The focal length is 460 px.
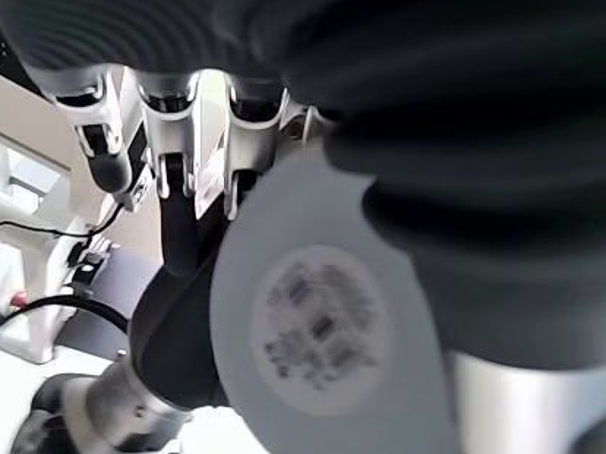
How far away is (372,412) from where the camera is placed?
0.106 m

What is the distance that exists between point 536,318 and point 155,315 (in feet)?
0.472

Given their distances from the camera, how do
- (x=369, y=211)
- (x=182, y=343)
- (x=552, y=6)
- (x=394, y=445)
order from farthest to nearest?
(x=182, y=343) → (x=394, y=445) → (x=369, y=211) → (x=552, y=6)

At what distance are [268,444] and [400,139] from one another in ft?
0.310

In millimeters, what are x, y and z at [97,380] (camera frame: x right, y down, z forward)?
(-92, 68, 189)

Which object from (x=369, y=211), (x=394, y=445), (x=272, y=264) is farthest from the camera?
(x=272, y=264)

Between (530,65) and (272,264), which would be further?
(272,264)

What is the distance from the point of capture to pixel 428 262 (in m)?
0.068

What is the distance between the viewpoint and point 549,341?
67 millimetres

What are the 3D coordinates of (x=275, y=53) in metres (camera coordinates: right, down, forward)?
(-0.004, -0.024, 0.069)

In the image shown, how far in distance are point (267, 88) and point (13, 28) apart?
0.221ft

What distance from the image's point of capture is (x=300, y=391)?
11.8 cm

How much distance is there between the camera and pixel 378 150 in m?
0.067

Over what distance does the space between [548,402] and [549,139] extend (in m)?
0.044

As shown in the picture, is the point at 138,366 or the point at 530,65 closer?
the point at 530,65

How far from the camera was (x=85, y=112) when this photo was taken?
133 millimetres

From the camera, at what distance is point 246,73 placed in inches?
3.80

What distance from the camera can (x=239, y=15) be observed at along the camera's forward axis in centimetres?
6.6

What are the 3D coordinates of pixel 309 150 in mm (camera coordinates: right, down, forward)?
(1, -19, 122)

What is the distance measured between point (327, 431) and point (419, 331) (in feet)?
0.119

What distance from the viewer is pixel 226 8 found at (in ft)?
0.219

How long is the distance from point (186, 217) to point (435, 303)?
11.9cm
